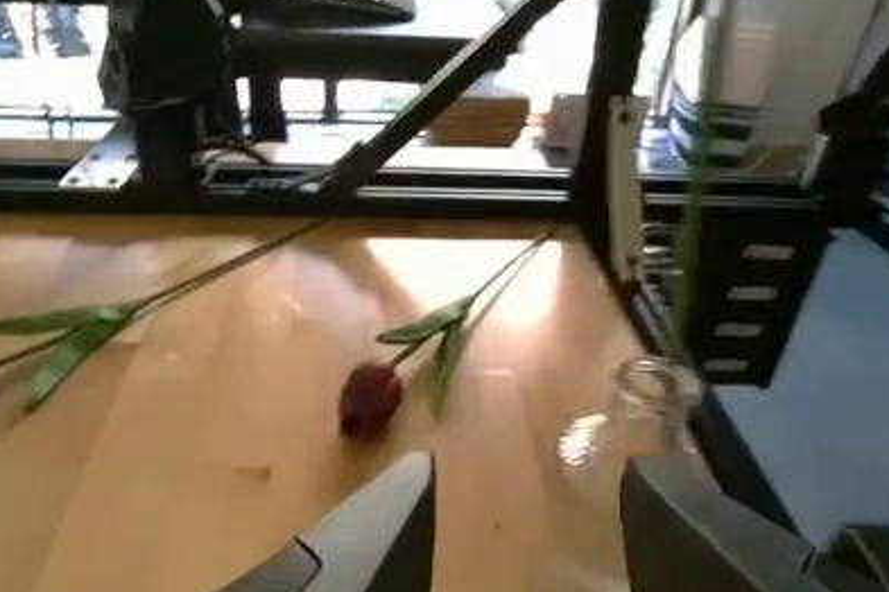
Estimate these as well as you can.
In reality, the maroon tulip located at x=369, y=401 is 0.03 m wide.
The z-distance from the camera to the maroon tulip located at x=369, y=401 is 0.40 m.
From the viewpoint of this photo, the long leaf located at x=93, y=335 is 0.46 m away.
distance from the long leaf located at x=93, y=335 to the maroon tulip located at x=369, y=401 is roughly 0.20 m
